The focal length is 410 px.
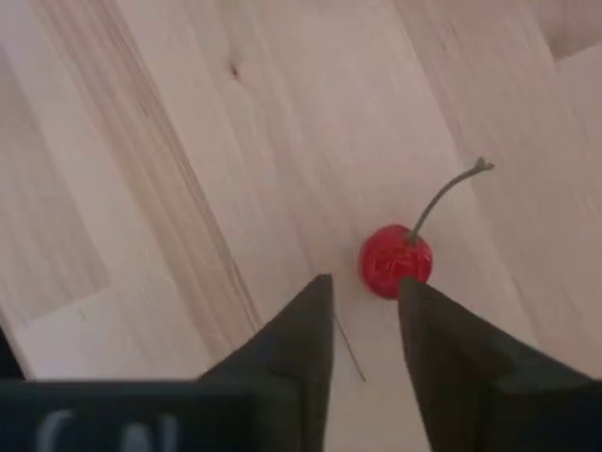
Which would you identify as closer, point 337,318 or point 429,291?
point 429,291

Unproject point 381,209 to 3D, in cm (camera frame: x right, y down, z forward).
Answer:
(3.1, -0.7, 15.5)

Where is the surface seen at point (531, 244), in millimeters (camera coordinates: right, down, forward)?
(89, 7, 149)

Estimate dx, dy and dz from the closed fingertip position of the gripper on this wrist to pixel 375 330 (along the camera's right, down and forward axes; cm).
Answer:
(0.9, 2.3, 5.0)

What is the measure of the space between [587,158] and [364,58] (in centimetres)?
9.3

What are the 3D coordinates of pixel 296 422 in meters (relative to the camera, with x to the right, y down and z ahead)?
(0.000, 0.024, 0.049)

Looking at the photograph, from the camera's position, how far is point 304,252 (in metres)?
0.159

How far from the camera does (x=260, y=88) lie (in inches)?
6.22

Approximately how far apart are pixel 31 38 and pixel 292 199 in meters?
0.120

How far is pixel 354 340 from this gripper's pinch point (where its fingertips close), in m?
0.057

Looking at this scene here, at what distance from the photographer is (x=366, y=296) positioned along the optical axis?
0.515 feet

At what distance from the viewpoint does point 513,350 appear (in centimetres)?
6.2

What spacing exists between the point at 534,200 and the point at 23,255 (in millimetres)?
203

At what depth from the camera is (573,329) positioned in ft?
0.488

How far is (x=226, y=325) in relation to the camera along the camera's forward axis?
164 mm

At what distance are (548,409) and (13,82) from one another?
20.4 centimetres

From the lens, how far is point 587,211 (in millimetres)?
146

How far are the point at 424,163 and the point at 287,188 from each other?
0.053 metres

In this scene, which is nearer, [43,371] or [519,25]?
[519,25]

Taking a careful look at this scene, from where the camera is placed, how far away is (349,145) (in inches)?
6.11

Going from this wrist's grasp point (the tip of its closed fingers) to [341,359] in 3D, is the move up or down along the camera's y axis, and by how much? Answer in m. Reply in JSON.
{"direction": "down", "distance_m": 0.034}

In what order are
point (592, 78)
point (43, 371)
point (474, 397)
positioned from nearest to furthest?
1. point (474, 397)
2. point (592, 78)
3. point (43, 371)

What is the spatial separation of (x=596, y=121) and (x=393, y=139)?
78 millimetres

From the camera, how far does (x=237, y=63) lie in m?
0.158

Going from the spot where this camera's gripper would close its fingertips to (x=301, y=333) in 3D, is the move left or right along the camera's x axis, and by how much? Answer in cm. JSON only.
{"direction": "left", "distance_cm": 2.0}

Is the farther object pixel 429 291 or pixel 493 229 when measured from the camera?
pixel 493 229

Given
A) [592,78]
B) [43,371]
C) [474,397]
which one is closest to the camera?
[474,397]
